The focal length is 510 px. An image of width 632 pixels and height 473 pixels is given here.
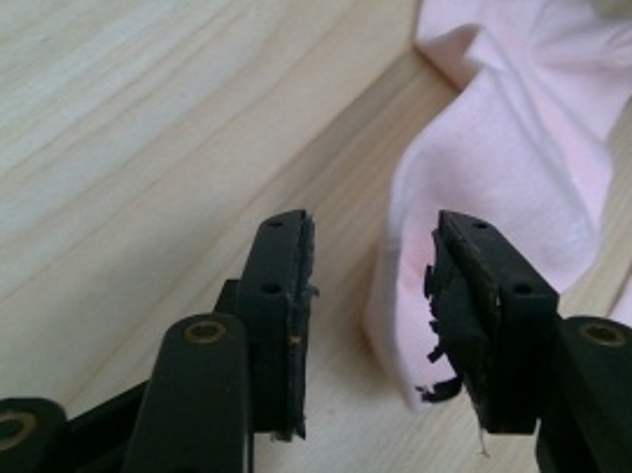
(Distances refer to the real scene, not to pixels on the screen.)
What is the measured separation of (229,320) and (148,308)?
56mm

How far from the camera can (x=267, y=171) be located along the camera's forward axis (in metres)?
0.14

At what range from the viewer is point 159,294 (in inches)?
4.87

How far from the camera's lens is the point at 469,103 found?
102 mm

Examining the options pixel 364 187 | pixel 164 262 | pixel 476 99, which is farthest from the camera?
pixel 364 187

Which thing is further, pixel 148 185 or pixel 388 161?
pixel 388 161

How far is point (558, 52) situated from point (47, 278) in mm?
170

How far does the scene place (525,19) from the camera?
0.17 m

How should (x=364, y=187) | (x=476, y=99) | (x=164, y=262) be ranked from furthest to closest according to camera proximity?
(x=364, y=187)
(x=164, y=262)
(x=476, y=99)

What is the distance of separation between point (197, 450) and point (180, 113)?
0.10 m

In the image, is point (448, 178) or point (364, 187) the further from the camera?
point (364, 187)

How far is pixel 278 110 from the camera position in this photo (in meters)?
0.14

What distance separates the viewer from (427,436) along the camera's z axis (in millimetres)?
139

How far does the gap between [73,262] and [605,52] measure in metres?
0.18

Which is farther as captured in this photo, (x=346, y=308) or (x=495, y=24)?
(x=495, y=24)

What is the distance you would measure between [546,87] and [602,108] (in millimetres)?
26

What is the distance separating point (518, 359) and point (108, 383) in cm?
9.0

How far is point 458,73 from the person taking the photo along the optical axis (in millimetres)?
154

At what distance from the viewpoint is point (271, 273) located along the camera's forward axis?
0.08 m

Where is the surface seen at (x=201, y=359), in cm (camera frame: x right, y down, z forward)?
(-1.5, 1.6, 6.6)

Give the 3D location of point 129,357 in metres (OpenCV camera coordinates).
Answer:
(-0.043, 0.028, 0.119)

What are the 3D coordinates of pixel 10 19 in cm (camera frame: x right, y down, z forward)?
(-7.4, -5.3, 12.4)

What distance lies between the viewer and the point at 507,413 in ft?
0.25
